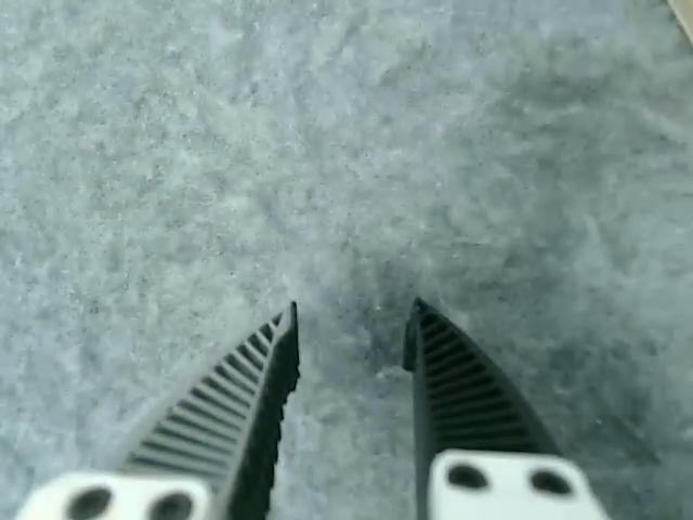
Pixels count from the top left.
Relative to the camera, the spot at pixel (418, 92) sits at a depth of 15.6 cm.
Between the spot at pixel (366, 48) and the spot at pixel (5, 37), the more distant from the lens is the spot at pixel (5, 37).
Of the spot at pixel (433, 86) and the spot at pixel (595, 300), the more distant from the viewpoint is the spot at pixel (433, 86).
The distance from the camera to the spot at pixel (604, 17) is 14.6 cm.
